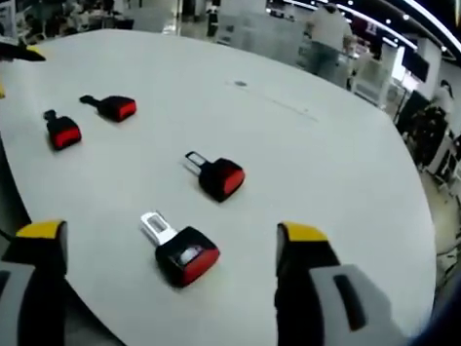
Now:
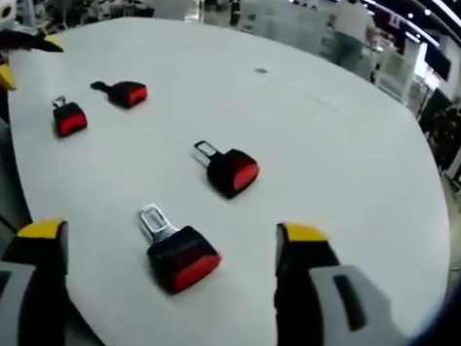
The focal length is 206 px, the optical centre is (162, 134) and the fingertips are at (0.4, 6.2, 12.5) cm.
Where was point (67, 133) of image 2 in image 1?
[62, 146]
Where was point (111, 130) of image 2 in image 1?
[104, 143]
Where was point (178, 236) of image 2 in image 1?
[181, 236]
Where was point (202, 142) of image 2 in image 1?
[191, 153]
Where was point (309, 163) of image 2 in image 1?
[290, 168]
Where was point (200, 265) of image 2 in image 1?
[202, 260]
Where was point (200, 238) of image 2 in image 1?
[201, 236]
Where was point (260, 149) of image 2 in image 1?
[244, 157]
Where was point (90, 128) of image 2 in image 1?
[84, 141]
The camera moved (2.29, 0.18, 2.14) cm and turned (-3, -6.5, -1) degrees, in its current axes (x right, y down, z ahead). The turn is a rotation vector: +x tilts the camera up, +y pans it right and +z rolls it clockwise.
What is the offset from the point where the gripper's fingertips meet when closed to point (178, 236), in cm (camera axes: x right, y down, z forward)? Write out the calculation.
Match in image 1: (181, 236)
Lens distortion: large, but it mostly cancels out here
Corrected for the turn = (181, 236) rotated by (3, 6.5, 1) degrees = (202, 225)
Shift in x = 202 - 178 = 24 px
Pixels from centre = 202 - 162 = 40 px
Depth = (focal length * move right - pixels from centre * move ahead) / shift = (206 * 2.29 - 40 * 2.14) / 24 = (471.74 - 85.6) / 24 = 386.14 / 24 = 16.1 cm
Right of the camera: about 1.4 cm
Down from the camera: about 8.8 cm
Offset = (right, down, depth) - fingertips = (1.4, 8.8, 16.1) - (0.4, 6.2, 12.5) = (1.0, 2.6, 3.6) cm
Between the fingers? no
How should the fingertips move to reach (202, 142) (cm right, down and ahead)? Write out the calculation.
Match in image 1: (191, 153)
Lens distortion: small
Corrected for the turn = (191, 153) rotated by (3, 6.5, 1) degrees = (215, 143)
Shift in x = 215 - 202 = 13 px
Pixels from centre = 215 - 162 = 53 px
Depth = (focal length * move right - pixels from centre * move ahead) / shift = (206 * 2.29 - 53 * 2.14) / 13 = (471.74 - 113.42) / 13 = 358.32 / 13 = 27.6 cm
Right of the camera = (x - centre x) * depth / focal length = (202 - 162) * 27.6 / 206 = 5.4 cm
Down from the camera = (y - centre y) * depth / focal length = (142 - 134) * 27.6 / 206 = 1.1 cm
Offset = (right, down, depth) - fingertips = (5.4, 1.1, 27.6) - (0.4, 6.2, 12.5) = (5.0, -5.1, 15.1) cm
Between the fingers? no
